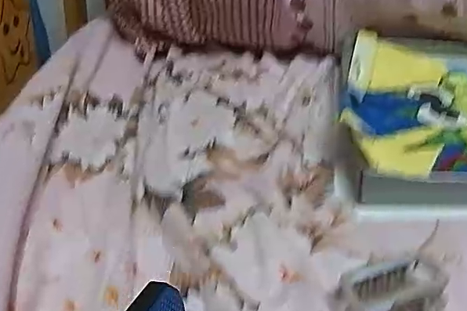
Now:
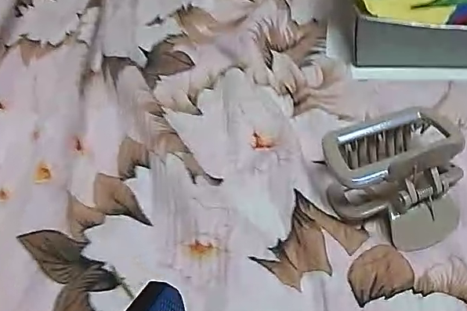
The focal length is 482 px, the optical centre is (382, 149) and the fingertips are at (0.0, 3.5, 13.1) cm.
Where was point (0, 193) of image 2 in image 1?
[68, 305]
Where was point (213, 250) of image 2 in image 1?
out of view
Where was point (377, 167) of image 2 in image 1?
[381, 299]
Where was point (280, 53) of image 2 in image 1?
[297, 194]
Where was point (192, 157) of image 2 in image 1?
[234, 287]
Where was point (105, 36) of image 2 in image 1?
[144, 168]
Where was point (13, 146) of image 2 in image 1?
[72, 263]
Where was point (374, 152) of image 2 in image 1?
[378, 287]
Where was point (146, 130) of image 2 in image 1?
[197, 265]
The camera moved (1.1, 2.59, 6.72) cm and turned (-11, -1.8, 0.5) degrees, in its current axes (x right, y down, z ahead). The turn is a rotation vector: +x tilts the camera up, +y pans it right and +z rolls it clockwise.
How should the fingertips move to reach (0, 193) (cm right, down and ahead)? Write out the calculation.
In image 1: (68, 305)
Lens distortion: too large to triangulate
Estimated depth ≈ 17.7 cm
Right of the camera ≈ -18.4 cm
Down from the camera ≈ 2.1 cm
Offset = (right, down, depth) - fingertips = (-18.4, 2.1, 17.7) - (0.0, 3.5, 13.1) = (-18.4, -1.4, 4.6) cm
Would the fingertips close on that exact spot? no
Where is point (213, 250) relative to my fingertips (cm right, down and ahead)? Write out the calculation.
In image 1: out of view, so can't triangulate
Estimated depth ≈ 18.4 cm
Right of the camera ≈ -6.8 cm
Down from the camera ≈ 4.1 cm
Offset = (right, down, depth) - fingertips = (-6.8, 4.1, 18.4) - (0.0, 3.5, 13.1) = (-6.8, 0.6, 5.3) cm
Would the fingertips close on that exact spot? no
